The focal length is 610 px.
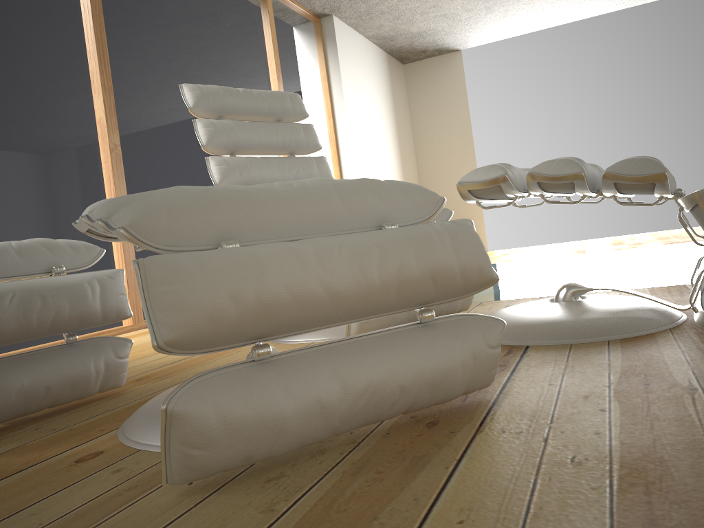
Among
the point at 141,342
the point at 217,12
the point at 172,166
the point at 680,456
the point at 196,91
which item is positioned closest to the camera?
the point at 680,456

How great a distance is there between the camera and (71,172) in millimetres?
2869

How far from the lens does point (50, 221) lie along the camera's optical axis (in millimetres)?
2731

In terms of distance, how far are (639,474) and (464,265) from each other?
0.39 m

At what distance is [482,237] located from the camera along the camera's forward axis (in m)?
7.36

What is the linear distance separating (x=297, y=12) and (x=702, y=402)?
5.13 meters

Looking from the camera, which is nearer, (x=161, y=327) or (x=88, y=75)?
(x=161, y=327)

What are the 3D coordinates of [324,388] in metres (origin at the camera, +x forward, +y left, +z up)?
(0.81, 0.04, -0.19)

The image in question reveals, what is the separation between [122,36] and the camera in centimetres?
330

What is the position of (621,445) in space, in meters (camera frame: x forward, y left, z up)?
(0.73, -0.32, -0.24)

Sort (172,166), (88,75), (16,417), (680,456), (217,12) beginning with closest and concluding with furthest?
(680,456), (16,417), (88,75), (172,166), (217,12)

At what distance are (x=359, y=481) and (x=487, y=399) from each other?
1.15ft

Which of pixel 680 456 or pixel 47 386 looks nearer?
pixel 680 456

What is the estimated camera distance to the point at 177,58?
3.72 m

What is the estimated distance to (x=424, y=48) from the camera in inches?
279

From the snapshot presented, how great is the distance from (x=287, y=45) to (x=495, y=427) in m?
4.71

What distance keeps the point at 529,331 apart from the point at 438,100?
21.0ft

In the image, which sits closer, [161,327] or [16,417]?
[161,327]

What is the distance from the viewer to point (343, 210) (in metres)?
0.99

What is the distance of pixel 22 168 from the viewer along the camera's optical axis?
8.64ft

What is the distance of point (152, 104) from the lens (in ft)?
11.4

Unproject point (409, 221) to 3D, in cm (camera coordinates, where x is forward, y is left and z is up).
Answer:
(106, -10, 4)

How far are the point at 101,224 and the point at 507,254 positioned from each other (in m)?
5.30
